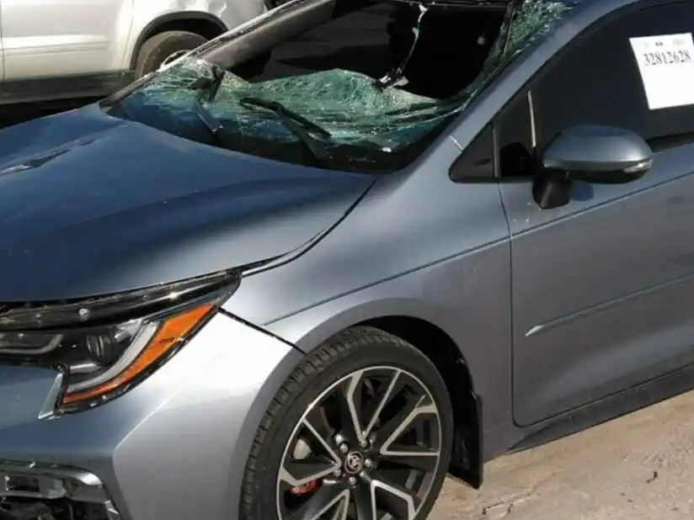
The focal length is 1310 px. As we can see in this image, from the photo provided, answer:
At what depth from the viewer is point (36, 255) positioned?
350cm

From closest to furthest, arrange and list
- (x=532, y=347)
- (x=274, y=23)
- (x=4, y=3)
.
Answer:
1. (x=532, y=347)
2. (x=274, y=23)
3. (x=4, y=3)

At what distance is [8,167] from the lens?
168 inches

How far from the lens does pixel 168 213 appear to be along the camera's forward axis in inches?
143

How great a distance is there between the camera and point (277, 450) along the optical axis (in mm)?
3402

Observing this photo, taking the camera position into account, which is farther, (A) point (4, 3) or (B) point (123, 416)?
(A) point (4, 3)

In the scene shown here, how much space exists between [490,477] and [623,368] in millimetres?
606

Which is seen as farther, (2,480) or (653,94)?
(653,94)

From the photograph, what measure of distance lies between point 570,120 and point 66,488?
197 cm

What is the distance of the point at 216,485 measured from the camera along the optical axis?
3.32m

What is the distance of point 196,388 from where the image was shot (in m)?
3.26

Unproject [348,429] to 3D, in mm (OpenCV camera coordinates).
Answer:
(4, 468, 3604)

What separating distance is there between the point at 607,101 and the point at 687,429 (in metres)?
1.40

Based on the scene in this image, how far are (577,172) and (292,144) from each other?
899 mm

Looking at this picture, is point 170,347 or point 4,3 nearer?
point 170,347

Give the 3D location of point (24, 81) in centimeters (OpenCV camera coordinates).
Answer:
(-233, -129, 957)

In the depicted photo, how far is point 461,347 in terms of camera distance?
3822mm

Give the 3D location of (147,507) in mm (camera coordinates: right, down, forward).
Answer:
(-494, 615, 3243)

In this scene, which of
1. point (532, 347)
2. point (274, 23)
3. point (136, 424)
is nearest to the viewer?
point (136, 424)

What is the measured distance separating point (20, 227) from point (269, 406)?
0.90m

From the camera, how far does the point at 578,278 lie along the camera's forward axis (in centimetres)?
410

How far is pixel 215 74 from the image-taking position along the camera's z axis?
4887mm

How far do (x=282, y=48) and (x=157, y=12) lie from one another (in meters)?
5.22
